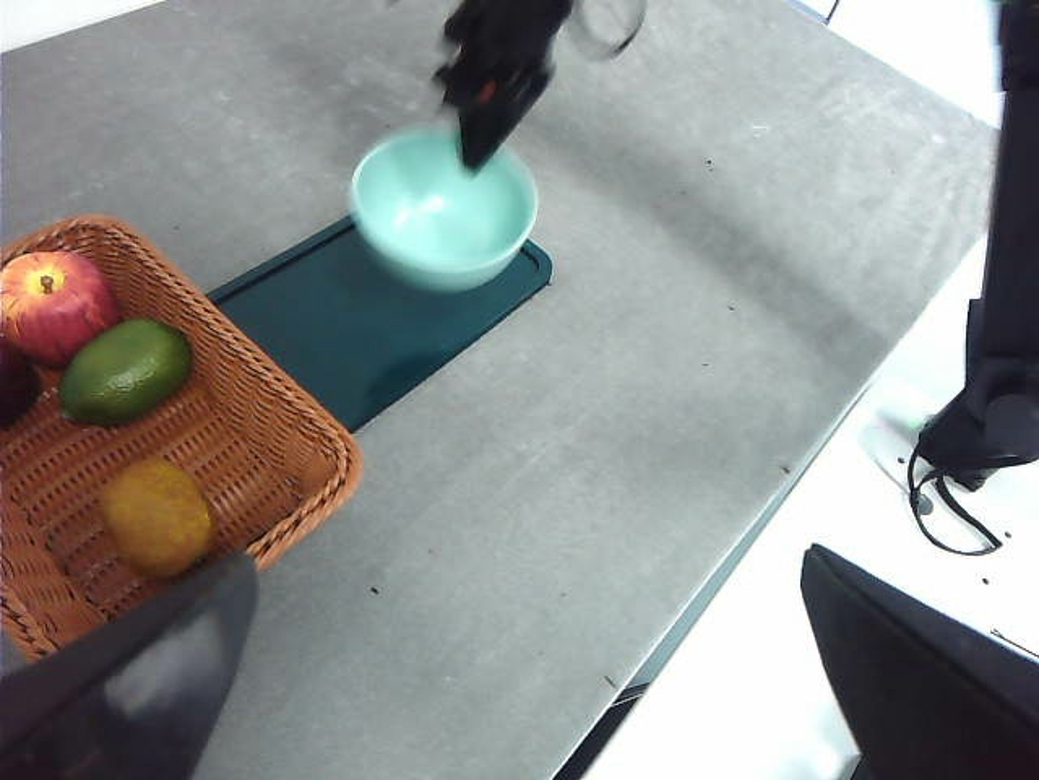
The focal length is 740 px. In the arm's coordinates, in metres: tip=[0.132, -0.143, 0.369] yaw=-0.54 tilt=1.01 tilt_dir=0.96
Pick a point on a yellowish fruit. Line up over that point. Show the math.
Yellowish fruit: at (159, 517)
Spot straight below the gripper: below the image
Offset right in the image ≈ -0.180 m
Offset up in the image ≈ 0.145 m
Image right, in the arm's axes = (cos(yaw), sin(yaw)) = (cos(-0.54), sin(-0.54)) = (0.858, -0.514)
Image up, in the arm's axes = (-sin(yaw), cos(yaw)) = (0.514, 0.858)
Move = offset right × image right + offset up × image up = -0.180 × (0.858, -0.514) + 0.145 × (0.514, 0.858) = (-0.080, 0.217) m
New position = tip + move = (0.132, -0.143) + (-0.080, 0.217) = (0.052, 0.074) m
Distance to move = √((-0.080)² + 0.217²) = 0.231 m
Lined up before moving (within 0.02 m)? 0.231 ≥ 0.02, so no
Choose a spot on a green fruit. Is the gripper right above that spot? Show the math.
Green fruit: at (125, 369)
Spot straight below the gripper: below the image
Offset right in the image ≈ -0.224 m
Offset up in the image ≈ 0.240 m
Image right, in the arm's axes = (cos(yaw), sin(yaw)) = (cos(-0.54), sin(-0.54)) = (0.858, -0.514)
Image up, in the arm's axes = (-sin(yaw), cos(yaw)) = (0.514, 0.858)
Move = offset right × image right + offset up × image up = -0.224 × (0.858, -0.514) + 0.240 × (0.514, 0.858) = (-0.069, 0.321) m
New position = tip + move = (0.132, -0.143) + (-0.069, 0.321) = (0.063, 0.178) m
Distance to move = √((-0.069)² + 0.321²) = 0.328 m
Lined up (within 0.02 m)? 0.328 ≥ 0.02, so no
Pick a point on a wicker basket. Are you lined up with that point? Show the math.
Wicker basket: at (245, 437)
Spot straight below the gripper: below the image
Offset right in the image ≈ -0.160 m
Offset up in the image ≈ 0.227 m
Image right, in the arm's axes = (cos(yaw), sin(yaw)) = (cos(-0.54), sin(-0.54)) = (0.858, -0.514)
Image up, in the arm's axes = (-sin(yaw), cos(yaw)) = (0.514, 0.858)
Move = offset right × image right + offset up × image up = -0.160 × (0.858, -0.514) + 0.227 × (0.514, 0.858) = (-0.021, 0.277) m
New position = tip + move = (0.132, -0.143) + (-0.021, 0.277) = (0.111, 0.134) m
Distance to move = √((-0.021)² + 0.277²) = 0.278 m
Lined up (within 0.02 m)? 0.278 ≥ 0.02, so no
